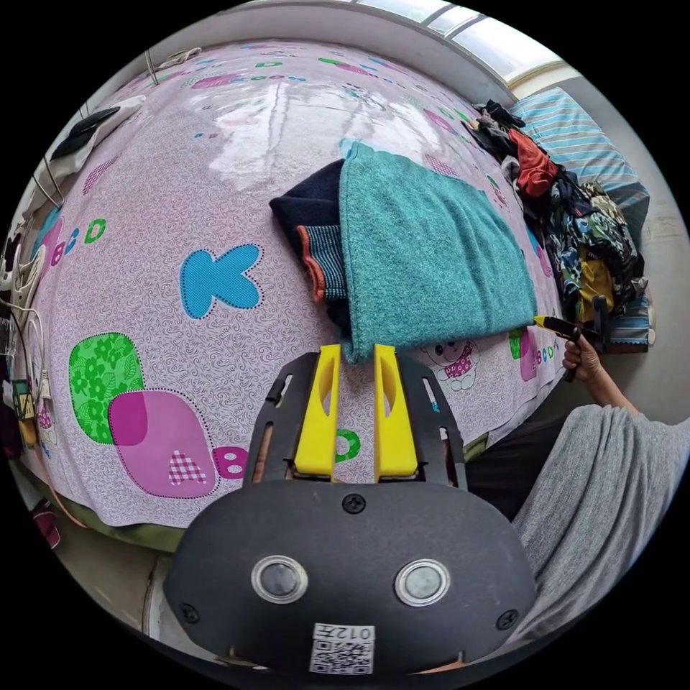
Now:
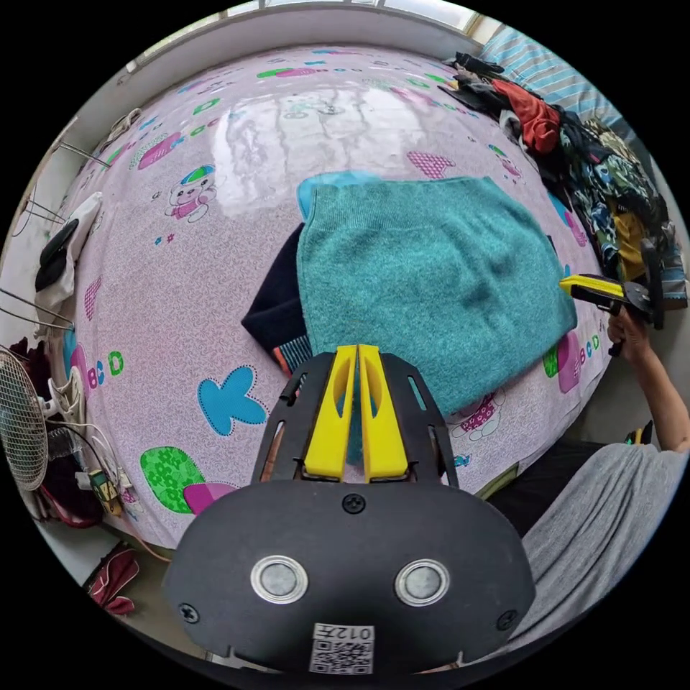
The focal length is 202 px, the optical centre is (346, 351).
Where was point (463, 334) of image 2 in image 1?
[457, 276]
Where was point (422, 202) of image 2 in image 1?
[432, 182]
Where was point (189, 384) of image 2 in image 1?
[177, 253]
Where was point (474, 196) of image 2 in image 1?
[469, 196]
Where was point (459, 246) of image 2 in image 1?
[455, 218]
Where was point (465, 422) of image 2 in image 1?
[448, 367]
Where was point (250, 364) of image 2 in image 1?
[260, 244]
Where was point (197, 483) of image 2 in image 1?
[131, 391]
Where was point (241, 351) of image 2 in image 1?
[254, 231]
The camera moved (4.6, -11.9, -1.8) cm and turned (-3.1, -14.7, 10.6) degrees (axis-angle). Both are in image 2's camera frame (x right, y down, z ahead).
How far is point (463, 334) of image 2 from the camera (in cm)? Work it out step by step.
Same point in image 1: (457, 276)
Lens distortion: too large to triangulate
Estimated depth ≈ 19.8 cm
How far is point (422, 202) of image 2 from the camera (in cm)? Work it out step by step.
Same point in image 1: (432, 182)
Lens distortion: too large to triangulate
Estimated depth ≈ 20.8 cm
